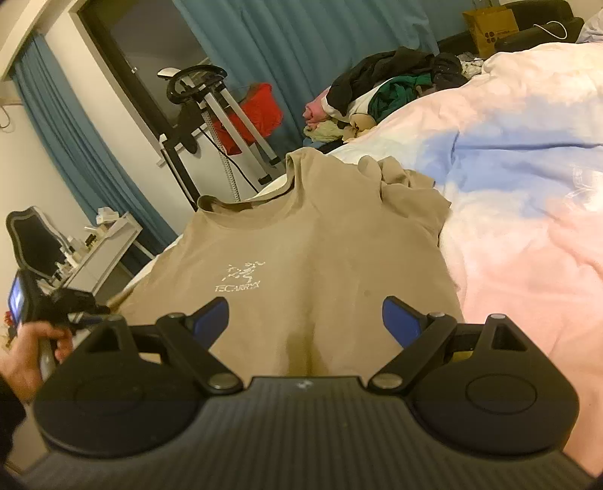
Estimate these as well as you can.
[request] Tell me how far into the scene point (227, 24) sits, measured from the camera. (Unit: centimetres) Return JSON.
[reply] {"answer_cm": 112.4}
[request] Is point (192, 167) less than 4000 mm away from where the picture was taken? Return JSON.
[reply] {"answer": true}
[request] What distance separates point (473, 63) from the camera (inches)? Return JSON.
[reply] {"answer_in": 37.3}
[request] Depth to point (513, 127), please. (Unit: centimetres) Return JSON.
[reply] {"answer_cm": 28.3}
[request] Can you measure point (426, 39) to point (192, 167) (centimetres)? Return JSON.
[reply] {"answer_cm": 157.7}
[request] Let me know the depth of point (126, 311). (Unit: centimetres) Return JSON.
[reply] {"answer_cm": 40.5}
